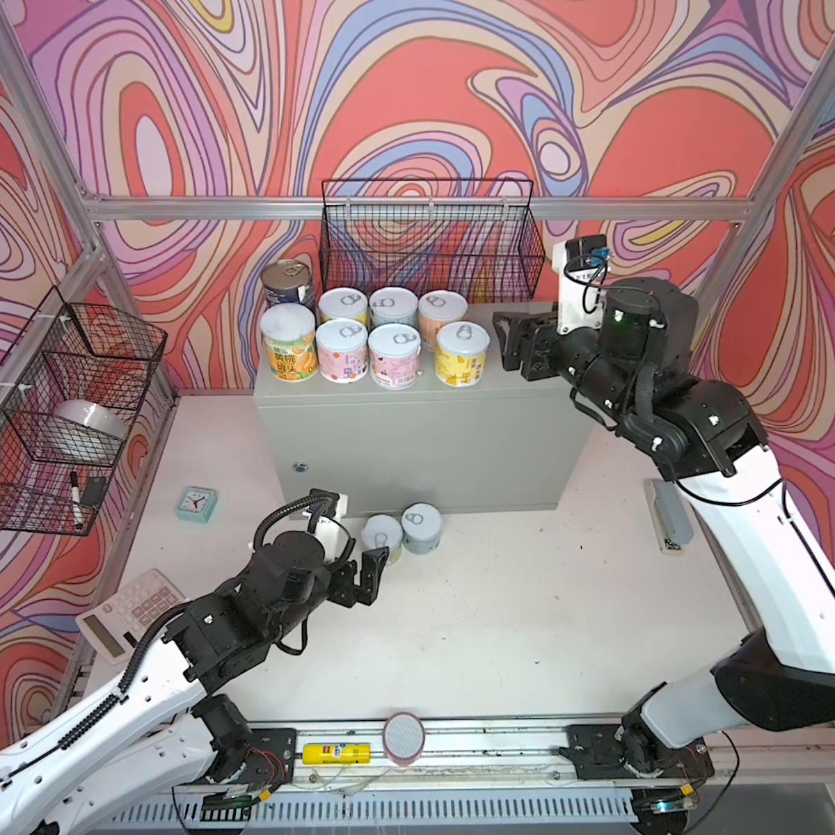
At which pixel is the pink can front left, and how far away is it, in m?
(342, 342), 0.730 m
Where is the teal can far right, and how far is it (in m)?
(387, 304), 0.787 m
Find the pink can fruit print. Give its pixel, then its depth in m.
(394, 346), 0.730 m
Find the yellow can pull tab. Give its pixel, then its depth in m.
(340, 302), 0.790 m
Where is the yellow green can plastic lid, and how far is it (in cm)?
(289, 328), 70.6 cm
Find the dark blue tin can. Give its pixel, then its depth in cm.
(286, 280), 75.0 cm
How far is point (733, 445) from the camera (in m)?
0.413
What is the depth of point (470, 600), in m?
0.910
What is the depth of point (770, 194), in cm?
89.1
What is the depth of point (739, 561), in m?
0.434
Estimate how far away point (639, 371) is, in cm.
43.1
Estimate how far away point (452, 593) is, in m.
0.914
